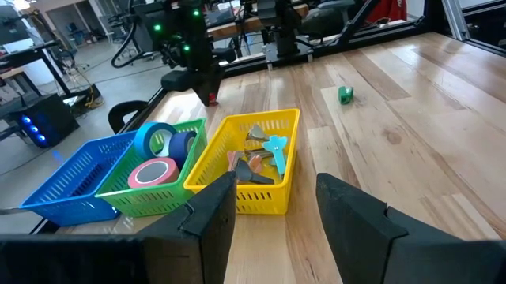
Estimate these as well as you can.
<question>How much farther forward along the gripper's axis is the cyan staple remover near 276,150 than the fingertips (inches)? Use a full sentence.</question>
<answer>The approach depth from the fingertips to the cyan staple remover near 276,150 is about 8.6 inches.</answer>
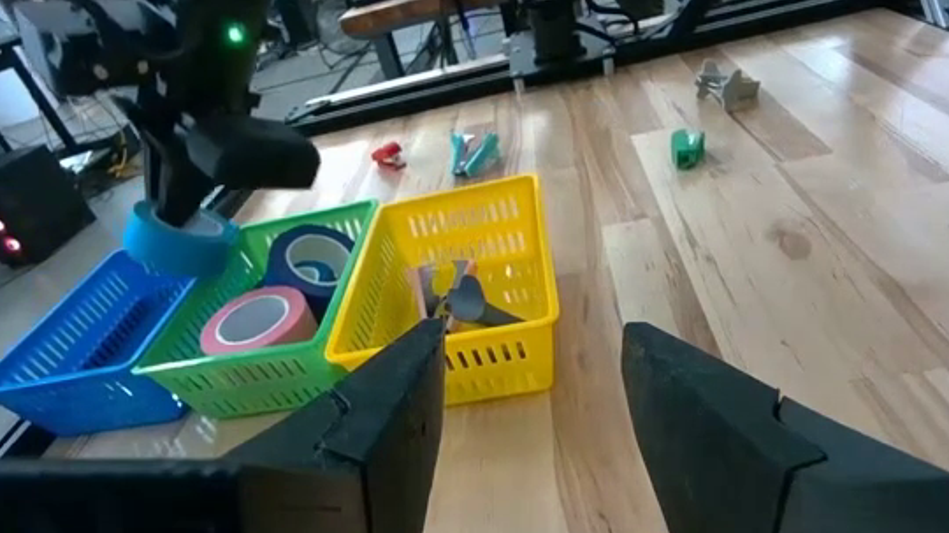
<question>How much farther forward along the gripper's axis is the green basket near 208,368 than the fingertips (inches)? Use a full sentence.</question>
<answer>The approach depth from the fingertips to the green basket near 208,368 is about 6.3 inches.</answer>
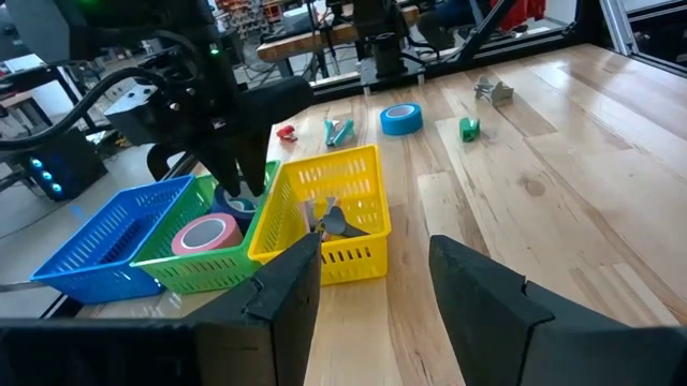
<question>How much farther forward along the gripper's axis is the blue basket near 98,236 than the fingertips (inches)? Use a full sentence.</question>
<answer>The approach depth from the fingertips to the blue basket near 98,236 is about 10.3 inches.</answer>
